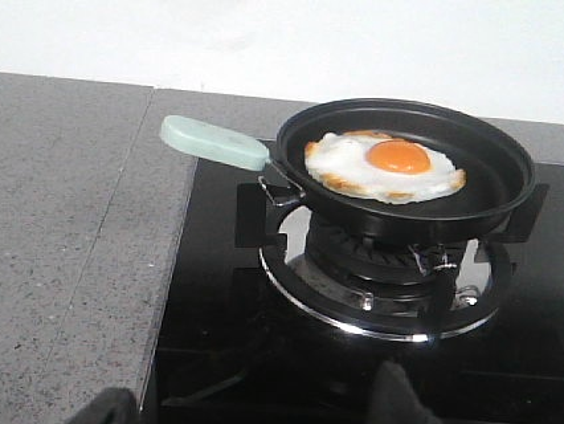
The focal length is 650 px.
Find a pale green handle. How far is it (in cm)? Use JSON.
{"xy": [196, 138], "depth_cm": 35.1}
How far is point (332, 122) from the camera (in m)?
0.47
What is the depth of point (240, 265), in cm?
45.1
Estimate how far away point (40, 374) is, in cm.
36.7
